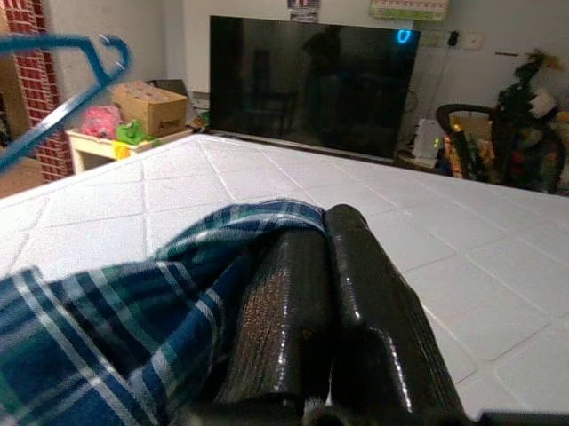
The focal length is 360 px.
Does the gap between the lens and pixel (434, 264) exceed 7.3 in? Yep.
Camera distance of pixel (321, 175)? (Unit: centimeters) Pixel (321, 175) lies at roughly 58.8 cm from the camera.
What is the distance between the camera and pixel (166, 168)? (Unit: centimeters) The depth of pixel (166, 168) is 55.4 cm.
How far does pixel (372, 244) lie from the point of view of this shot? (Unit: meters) The camera sees pixel (372, 244) at a depth of 0.074 m.
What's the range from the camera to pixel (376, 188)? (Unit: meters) The camera sees pixel (376, 188) at a depth of 0.552 m.
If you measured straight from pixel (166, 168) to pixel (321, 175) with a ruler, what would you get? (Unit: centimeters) Straight-line distance, pixel (166, 168) to pixel (321, 175): 24.4 cm.
